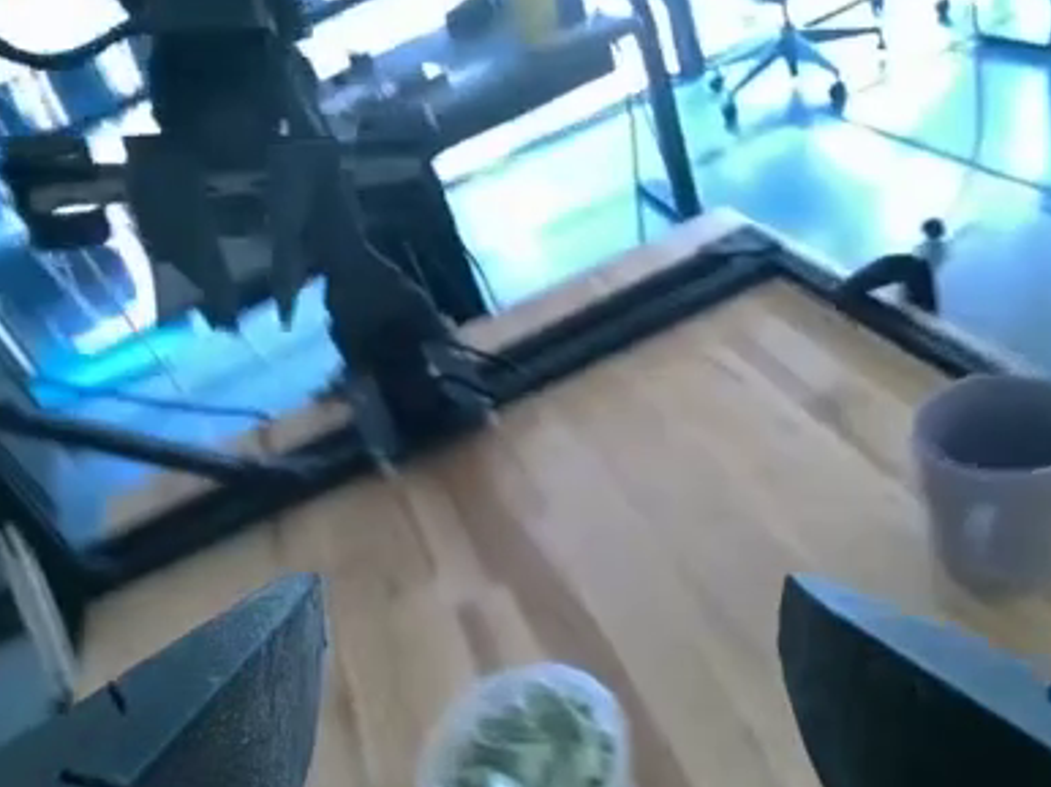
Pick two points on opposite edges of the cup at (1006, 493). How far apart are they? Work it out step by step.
True span ≈ 12.1 cm
Opposite edges: (1006, 377), (1006, 592)
Span in pixels = 592 − 377 = 215 px
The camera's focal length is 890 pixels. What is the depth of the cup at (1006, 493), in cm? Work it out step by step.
Depth = focal length × true span / span in pixels = 890 × 12.1 / 215 = 50.1 cm
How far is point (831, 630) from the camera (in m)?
0.092
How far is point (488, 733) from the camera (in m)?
0.441
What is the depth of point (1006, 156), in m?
2.571
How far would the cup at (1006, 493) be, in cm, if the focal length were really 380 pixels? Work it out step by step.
Depth = focal length × true span / span in pixels = 380 × 12.1 / 215 = 21.4 cm
